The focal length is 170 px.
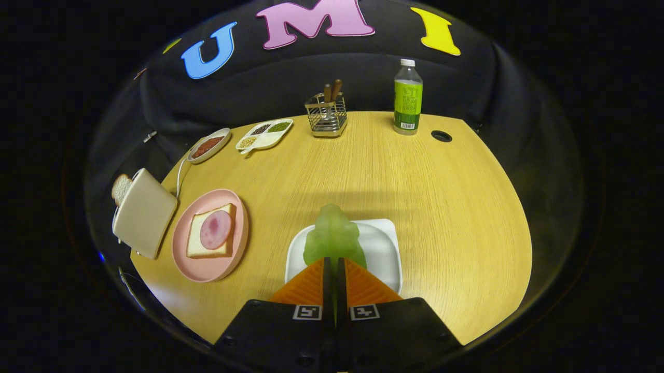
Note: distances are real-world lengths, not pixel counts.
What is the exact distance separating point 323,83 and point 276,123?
23.2 centimetres

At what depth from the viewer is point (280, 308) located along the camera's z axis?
6.2cm

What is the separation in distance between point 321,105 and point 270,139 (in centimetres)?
18.7

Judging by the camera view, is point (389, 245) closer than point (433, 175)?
Yes

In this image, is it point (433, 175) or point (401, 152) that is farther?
point (401, 152)

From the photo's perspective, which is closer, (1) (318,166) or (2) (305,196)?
(2) (305,196)

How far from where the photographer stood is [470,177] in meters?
0.25

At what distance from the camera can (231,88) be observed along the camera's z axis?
46.6cm

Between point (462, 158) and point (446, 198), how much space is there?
5.68 inches

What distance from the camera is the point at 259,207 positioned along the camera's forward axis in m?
0.28

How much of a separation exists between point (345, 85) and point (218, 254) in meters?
0.64

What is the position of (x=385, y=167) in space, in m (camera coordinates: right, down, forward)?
(0.091, -0.056, 0.302)

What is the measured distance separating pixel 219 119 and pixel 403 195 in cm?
86.8

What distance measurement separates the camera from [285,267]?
0.665ft

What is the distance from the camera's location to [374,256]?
0.623ft

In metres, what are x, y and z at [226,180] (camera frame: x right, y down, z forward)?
(-0.272, -0.038, 0.357)

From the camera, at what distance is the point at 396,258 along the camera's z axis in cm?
18.2

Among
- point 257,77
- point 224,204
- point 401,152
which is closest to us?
point 224,204

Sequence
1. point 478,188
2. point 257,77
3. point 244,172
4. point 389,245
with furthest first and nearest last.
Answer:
point 257,77, point 244,172, point 478,188, point 389,245

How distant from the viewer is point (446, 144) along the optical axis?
0.33 metres

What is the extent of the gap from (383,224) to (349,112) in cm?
43.8

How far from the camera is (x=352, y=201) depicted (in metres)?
0.26

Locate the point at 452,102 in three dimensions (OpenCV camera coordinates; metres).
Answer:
(0.459, -0.413, 0.455)
